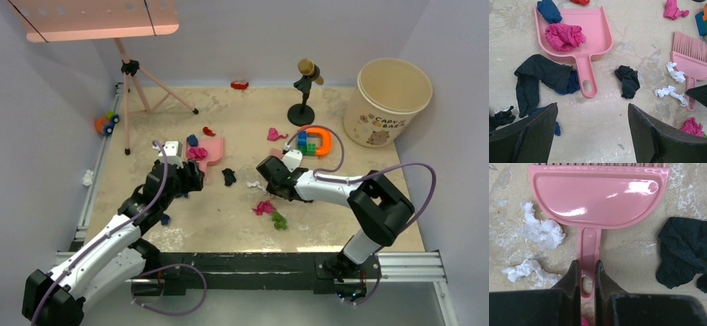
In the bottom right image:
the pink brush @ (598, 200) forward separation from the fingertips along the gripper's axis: 0.03 meters
